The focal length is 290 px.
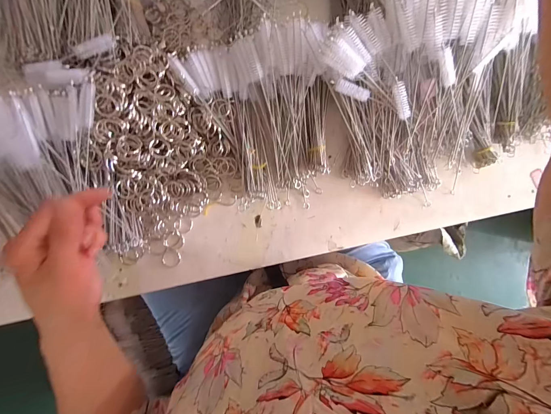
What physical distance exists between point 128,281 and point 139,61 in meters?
0.291

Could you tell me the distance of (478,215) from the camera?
0.460 meters

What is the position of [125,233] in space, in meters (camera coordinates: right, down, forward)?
(-0.196, 0.035, 0.374)

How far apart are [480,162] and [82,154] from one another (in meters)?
0.562

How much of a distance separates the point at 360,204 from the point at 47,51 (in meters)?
0.462

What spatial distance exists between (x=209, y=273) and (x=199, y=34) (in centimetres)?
34.9

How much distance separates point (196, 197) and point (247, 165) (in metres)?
0.083

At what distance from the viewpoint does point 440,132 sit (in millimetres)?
412

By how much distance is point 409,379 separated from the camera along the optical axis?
0.198 m

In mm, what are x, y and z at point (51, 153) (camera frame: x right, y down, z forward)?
(-270, -65, 345)

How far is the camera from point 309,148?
402 millimetres

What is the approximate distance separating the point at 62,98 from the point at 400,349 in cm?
44.6

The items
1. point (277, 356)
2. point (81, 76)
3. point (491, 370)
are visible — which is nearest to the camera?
point (491, 370)

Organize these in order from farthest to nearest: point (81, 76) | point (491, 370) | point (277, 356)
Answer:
point (81, 76) > point (277, 356) > point (491, 370)

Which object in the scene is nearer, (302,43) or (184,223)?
(302,43)

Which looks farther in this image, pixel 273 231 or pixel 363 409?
pixel 273 231

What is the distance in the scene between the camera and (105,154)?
355mm

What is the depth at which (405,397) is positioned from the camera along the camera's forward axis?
186 millimetres

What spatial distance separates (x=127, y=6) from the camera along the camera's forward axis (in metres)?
0.358

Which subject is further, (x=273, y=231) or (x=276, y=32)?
(x=273, y=231)

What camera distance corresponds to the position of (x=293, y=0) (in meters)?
0.414

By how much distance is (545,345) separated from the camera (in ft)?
0.537

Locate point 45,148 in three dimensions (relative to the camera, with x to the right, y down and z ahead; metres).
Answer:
(-0.275, -0.069, 0.341)
